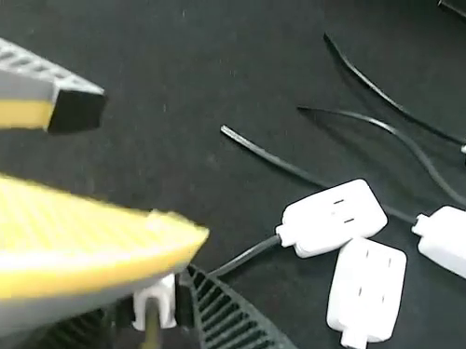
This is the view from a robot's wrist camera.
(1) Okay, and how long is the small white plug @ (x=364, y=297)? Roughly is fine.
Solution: Around 6 centimetres.
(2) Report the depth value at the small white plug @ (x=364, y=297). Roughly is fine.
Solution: Around 21 centimetres.
